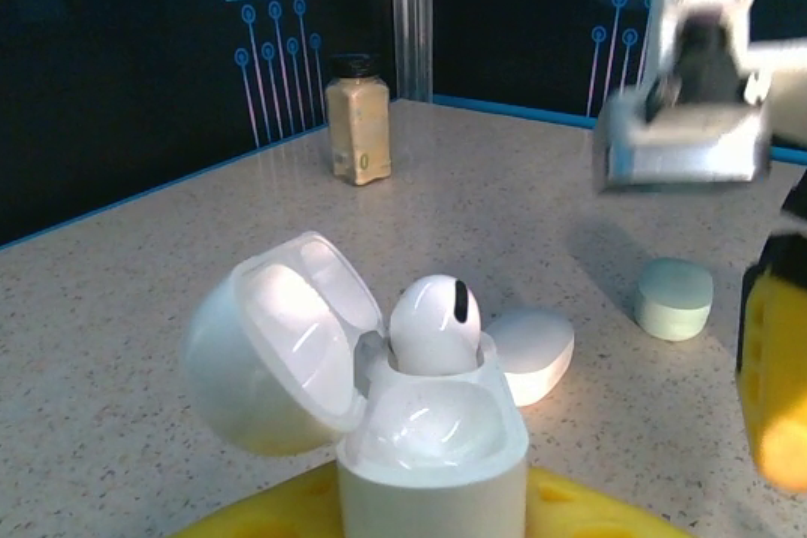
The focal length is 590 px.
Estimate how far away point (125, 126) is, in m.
0.522
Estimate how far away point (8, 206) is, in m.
0.459
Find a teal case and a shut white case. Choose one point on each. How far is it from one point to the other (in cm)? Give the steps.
Teal case: pixel (674, 298), depth ~ 31.6 cm
Shut white case: pixel (532, 353), depth ~ 27.6 cm
Difference in the image plane ~ 8.8 cm
Depth difference = 31.6 - 27.6 = 4.0 cm
Straight-line distance = sqrt(difference in the image plane**2 + depth difference**2) = sqrt(8.8**2 + 4.0**2) = 9.7 cm
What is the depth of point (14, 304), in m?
0.364
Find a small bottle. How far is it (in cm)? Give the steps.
Location: (358, 120)
Opposite edges: (355, 54), (360, 185)
Span in the image = sqrt((360 - 355)**2 + (185 - 54)**2) = 131 px
True span ~ 10.8 cm
Distance = focal length * true span / span in the image = 590 * 10.8 / 131 = 48.6 cm
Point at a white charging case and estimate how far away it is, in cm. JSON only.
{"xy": [433, 469], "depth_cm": 5.8}
